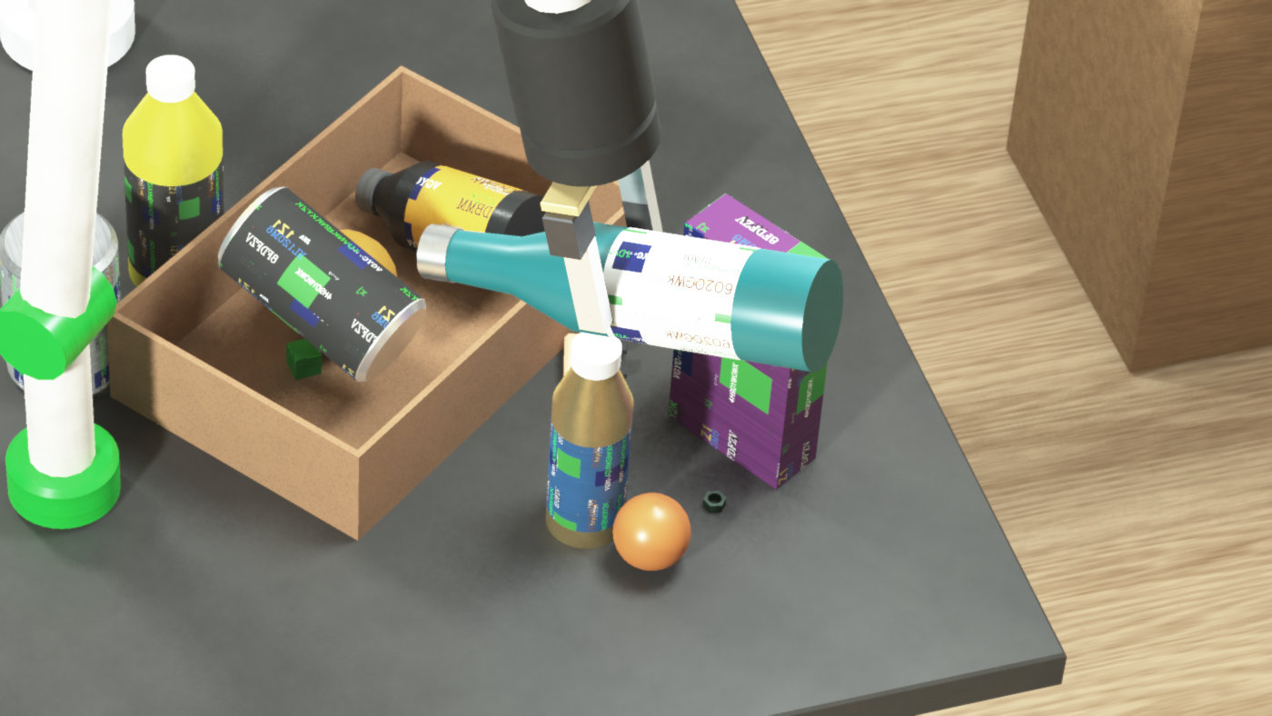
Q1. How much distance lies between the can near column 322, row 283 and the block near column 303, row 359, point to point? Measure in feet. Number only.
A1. 0.3

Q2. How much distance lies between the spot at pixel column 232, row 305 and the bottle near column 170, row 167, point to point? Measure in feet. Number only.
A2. 0.4

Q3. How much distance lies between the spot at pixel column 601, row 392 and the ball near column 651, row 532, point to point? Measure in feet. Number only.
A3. 0.3

